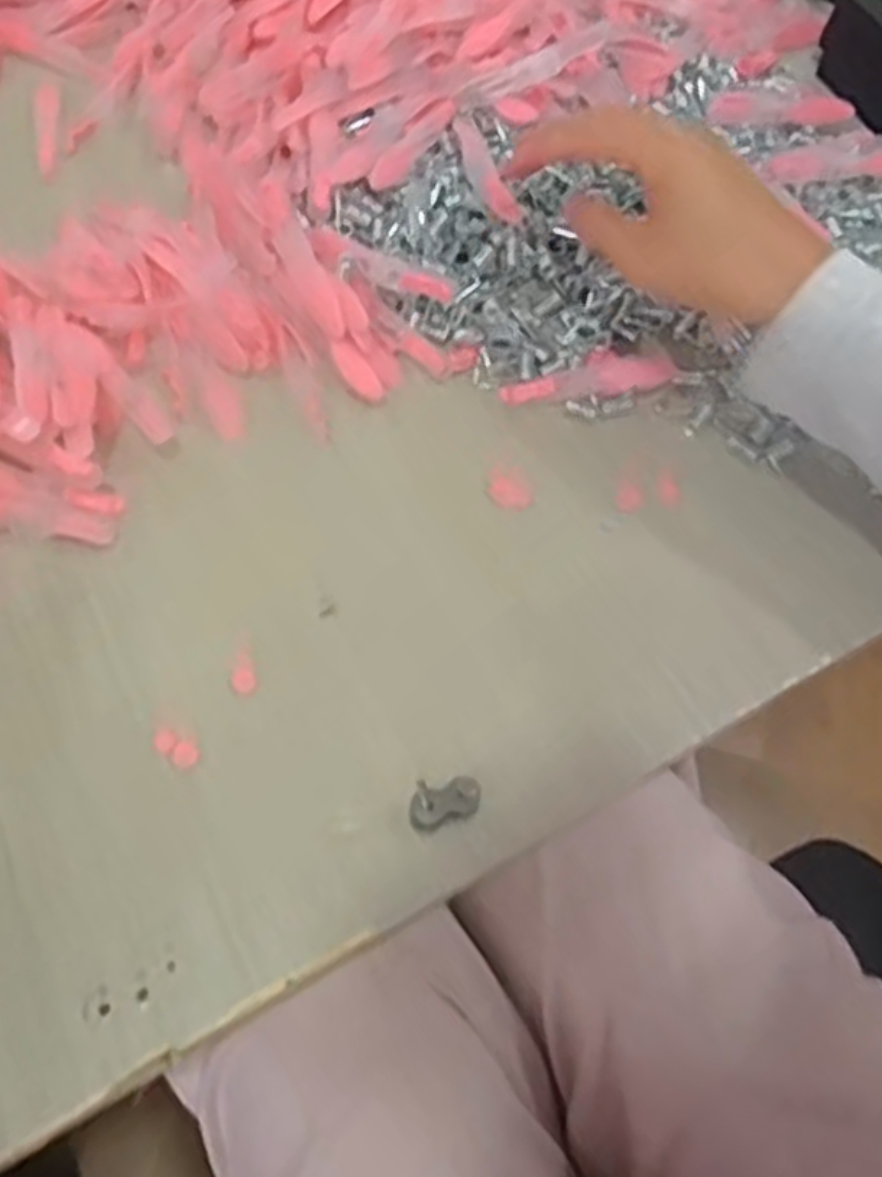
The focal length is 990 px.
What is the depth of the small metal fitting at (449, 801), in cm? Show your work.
Edge pixels: (408, 805), (480, 805)
Physical span ≈ 2.4 cm
Span in pixels = 480 - 408 = 72 px
Distance = focal length · physical span / span in pixels = 990 · 2.4 / 72 = 33.0 cm
